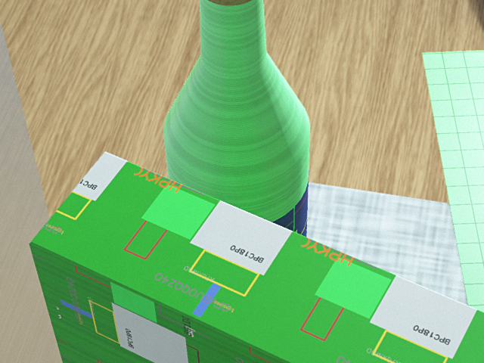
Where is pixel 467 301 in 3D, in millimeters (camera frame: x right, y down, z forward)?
(146, 78, 744)

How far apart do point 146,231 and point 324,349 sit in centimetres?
8.2

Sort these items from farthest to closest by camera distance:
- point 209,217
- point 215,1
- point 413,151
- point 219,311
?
point 413,151 > point 215,1 > point 209,217 > point 219,311

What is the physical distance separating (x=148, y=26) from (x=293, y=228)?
1593 millimetres

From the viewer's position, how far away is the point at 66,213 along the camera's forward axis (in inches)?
17.11

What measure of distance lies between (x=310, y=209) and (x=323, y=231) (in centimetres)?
2.0

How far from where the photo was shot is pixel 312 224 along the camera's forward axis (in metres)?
0.787

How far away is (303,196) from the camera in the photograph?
0.614 metres

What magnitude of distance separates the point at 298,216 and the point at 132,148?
137.5cm

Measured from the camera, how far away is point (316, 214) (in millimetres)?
793

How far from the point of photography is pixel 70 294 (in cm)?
44.0

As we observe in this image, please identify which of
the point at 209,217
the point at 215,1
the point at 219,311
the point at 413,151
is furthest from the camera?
the point at 413,151

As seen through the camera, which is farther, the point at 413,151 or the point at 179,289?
the point at 413,151

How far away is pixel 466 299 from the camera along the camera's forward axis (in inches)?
29.37

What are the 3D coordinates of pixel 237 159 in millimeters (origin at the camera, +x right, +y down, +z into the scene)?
(-2, -11, 564)

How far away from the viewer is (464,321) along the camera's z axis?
40.0 cm

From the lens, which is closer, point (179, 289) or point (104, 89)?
point (179, 289)

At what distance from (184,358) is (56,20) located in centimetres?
182.3

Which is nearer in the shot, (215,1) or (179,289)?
(179,289)

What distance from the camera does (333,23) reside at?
216.1 centimetres

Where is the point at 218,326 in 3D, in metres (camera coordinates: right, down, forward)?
(-0.008, 0.051, 0.401)

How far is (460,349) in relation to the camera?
393 millimetres

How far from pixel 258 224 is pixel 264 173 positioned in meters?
0.143
